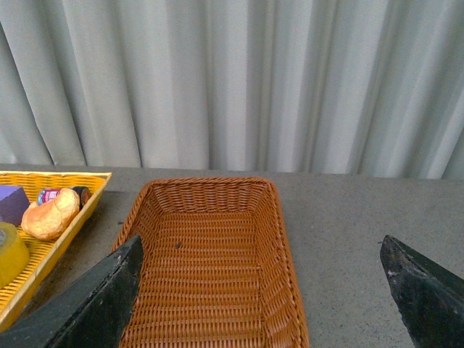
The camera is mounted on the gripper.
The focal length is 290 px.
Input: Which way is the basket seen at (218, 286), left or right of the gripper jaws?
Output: Left, no doubt.
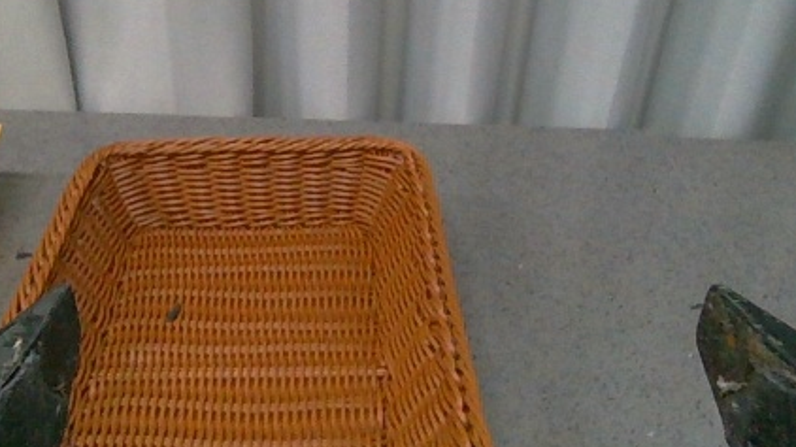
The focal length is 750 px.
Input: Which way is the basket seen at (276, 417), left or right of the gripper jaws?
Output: Left, no doubt.
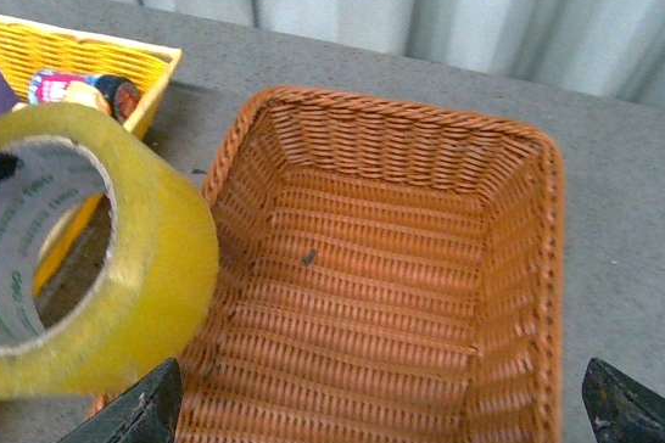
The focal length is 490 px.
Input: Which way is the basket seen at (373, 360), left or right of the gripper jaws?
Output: Right, no doubt.
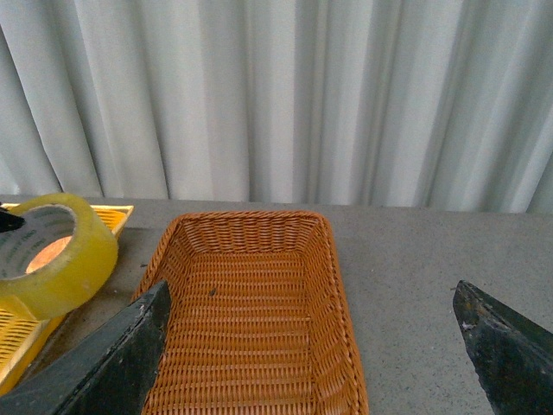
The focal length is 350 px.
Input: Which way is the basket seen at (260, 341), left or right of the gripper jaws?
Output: Left, no doubt.
